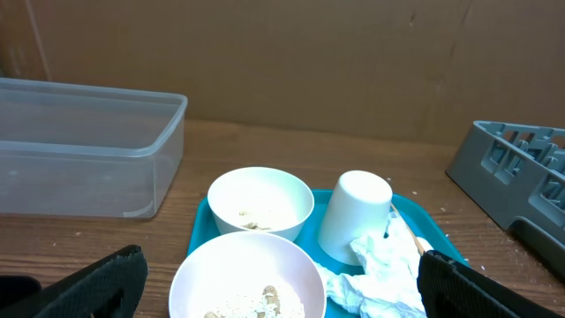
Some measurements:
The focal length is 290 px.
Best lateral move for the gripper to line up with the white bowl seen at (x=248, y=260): left.
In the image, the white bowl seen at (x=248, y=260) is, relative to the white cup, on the left.
